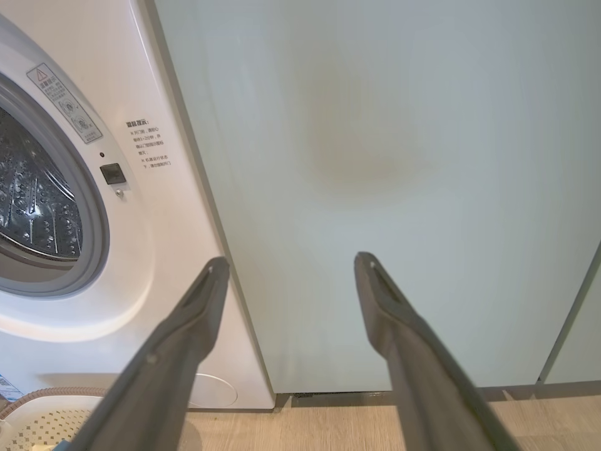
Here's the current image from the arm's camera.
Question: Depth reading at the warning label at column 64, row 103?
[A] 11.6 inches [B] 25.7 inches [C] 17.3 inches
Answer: [A] 11.6 inches

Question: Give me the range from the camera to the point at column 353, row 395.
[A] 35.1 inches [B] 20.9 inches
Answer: [B] 20.9 inches

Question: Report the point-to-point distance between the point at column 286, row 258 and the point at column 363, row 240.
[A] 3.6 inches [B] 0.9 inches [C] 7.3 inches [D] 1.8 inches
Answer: [A] 3.6 inches

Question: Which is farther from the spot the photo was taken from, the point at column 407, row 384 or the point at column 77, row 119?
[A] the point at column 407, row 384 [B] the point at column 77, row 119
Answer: [B] the point at column 77, row 119

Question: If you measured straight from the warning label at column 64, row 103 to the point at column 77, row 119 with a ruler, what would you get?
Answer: 0.7 inches.

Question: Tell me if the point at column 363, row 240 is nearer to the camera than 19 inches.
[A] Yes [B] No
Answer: [A] Yes

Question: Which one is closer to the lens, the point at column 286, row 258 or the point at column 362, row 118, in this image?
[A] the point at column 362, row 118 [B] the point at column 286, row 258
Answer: [A] the point at column 362, row 118

